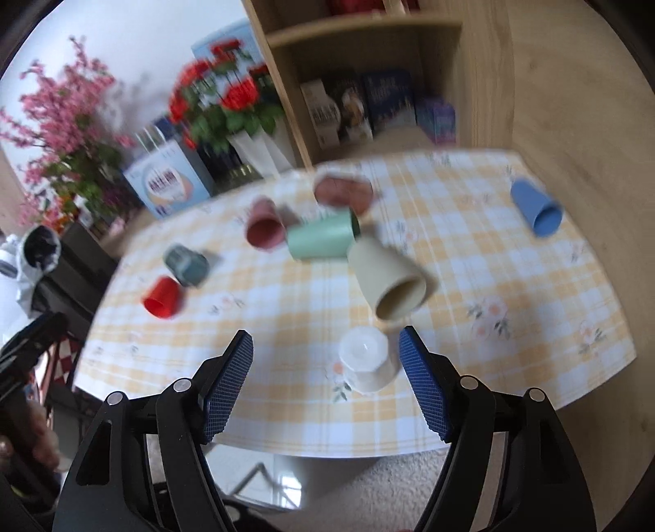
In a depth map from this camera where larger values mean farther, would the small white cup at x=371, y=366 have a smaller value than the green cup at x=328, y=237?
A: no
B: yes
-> B
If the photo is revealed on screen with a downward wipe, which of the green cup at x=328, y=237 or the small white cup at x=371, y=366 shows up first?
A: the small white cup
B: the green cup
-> B
